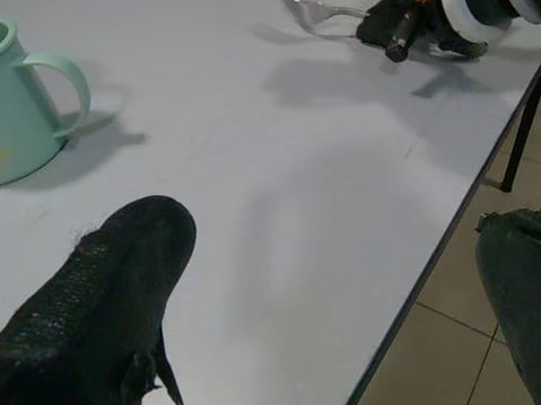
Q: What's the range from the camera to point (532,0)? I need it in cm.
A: 23.4 centimetres
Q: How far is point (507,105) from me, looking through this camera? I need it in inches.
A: 11.4 inches
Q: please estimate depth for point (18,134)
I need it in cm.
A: 29.1 centimetres
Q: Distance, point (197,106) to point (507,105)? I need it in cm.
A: 21.6 centimetres
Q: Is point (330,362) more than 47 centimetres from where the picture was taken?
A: no
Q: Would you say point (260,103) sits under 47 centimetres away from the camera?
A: yes
